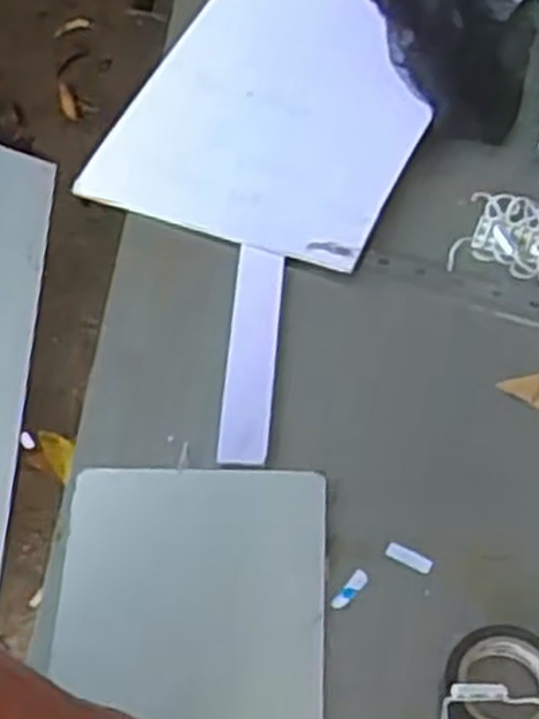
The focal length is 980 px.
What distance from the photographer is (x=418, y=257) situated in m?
0.640

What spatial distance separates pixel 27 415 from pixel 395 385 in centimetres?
96.9

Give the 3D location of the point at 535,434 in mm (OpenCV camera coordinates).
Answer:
(156, 44, 566)

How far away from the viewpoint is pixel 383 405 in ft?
1.890

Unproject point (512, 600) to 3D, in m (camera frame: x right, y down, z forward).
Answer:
(0.130, 0.128, 0.508)

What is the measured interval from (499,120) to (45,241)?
3.727 ft

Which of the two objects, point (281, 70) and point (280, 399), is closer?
point (280, 399)

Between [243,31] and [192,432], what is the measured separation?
0.348 m

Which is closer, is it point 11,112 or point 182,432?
point 182,432

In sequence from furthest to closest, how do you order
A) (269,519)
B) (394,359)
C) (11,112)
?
(11,112) → (394,359) → (269,519)

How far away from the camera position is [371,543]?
1.732 feet

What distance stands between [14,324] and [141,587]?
121.8 cm

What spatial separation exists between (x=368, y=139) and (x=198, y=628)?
0.346 m

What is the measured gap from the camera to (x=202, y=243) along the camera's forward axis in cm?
65.7

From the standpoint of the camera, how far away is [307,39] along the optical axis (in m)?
0.738

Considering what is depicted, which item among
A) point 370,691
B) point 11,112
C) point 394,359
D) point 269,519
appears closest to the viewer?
point 370,691

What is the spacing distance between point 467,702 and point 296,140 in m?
0.393

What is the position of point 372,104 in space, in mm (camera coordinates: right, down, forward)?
(71, -174, 685)

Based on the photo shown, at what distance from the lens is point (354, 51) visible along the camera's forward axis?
0.721 meters

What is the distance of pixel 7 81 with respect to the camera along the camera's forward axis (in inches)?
75.62

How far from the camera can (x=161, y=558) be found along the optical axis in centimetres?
52.7

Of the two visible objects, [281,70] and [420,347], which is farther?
[281,70]

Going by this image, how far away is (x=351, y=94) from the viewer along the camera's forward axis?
0.692m
